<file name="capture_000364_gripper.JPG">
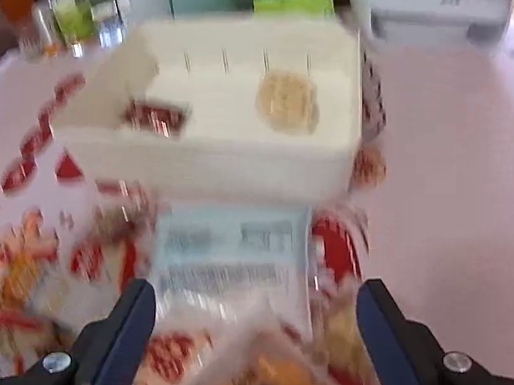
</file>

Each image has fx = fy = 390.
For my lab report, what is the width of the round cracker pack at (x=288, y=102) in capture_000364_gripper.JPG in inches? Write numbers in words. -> Three inches
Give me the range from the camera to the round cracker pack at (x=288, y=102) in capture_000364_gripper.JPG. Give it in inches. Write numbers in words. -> Seventeen inches
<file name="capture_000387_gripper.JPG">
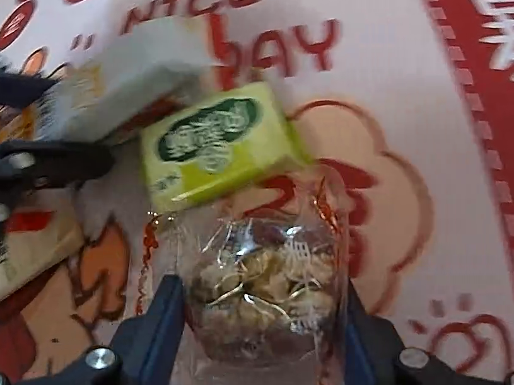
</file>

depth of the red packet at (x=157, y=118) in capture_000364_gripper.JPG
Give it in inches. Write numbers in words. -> Nineteen inches
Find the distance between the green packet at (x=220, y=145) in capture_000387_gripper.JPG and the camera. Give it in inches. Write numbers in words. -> Six inches
